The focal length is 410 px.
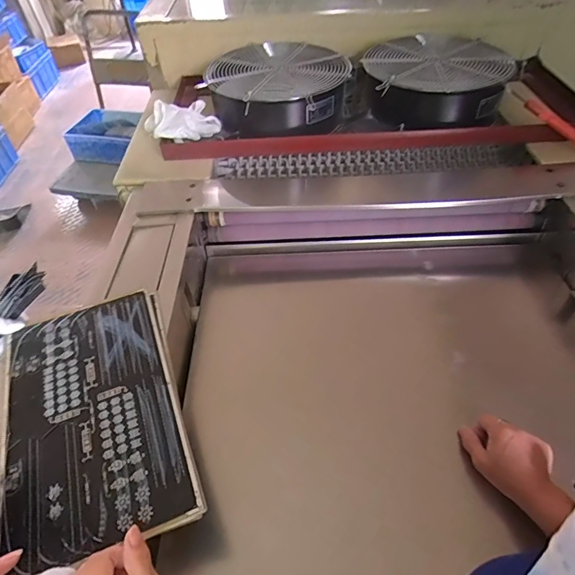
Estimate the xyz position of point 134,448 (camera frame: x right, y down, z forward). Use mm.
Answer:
(-172, 182, 458)

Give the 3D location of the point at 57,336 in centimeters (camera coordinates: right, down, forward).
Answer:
(-32.4, 6.9, 57.0)

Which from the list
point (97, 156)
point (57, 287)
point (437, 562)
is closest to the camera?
point (437, 562)

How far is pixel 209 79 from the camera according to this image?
930 mm

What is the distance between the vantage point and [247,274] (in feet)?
3.103

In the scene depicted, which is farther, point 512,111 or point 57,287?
point 57,287

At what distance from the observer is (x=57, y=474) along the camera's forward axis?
1.451 feet

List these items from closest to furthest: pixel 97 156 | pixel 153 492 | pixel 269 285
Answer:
1. pixel 153 492
2. pixel 269 285
3. pixel 97 156

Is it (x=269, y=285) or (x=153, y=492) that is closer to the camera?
(x=153, y=492)

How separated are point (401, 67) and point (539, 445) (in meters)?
0.832

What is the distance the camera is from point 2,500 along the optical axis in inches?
16.83

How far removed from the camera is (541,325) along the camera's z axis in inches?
30.58

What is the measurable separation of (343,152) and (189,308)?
57.2 centimetres

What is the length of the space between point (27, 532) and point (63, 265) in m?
2.185

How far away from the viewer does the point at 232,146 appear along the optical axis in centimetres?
101.8

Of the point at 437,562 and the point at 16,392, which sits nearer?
the point at 16,392

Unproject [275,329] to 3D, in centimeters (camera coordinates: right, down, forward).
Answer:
(-2.8, 9.9, 96.4)

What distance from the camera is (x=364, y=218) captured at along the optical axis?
0.819 m

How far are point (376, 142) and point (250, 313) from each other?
1.655ft

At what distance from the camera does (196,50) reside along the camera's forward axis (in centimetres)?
110.9

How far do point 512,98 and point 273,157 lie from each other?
557mm

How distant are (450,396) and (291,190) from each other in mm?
587

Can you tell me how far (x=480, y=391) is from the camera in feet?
2.507
